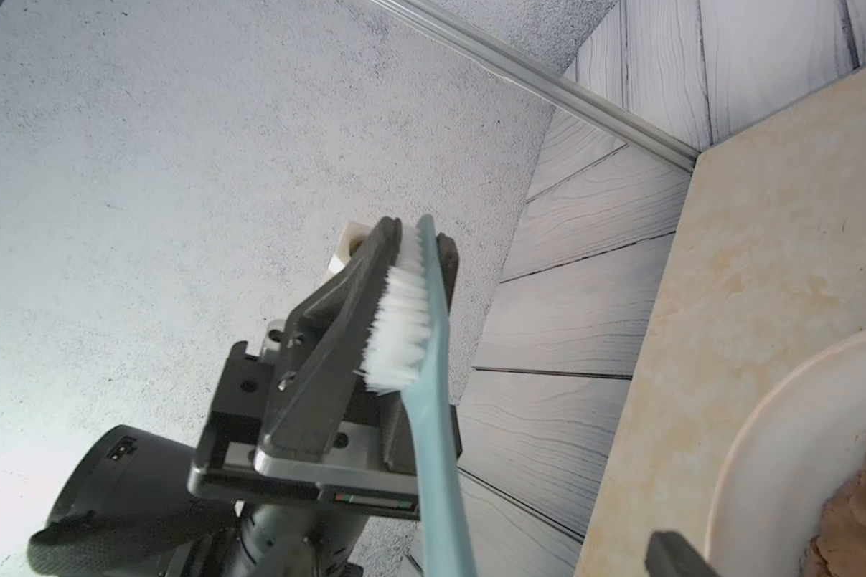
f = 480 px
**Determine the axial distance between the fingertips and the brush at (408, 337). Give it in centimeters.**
~6.5 cm

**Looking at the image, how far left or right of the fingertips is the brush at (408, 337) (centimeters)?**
2.3 cm left

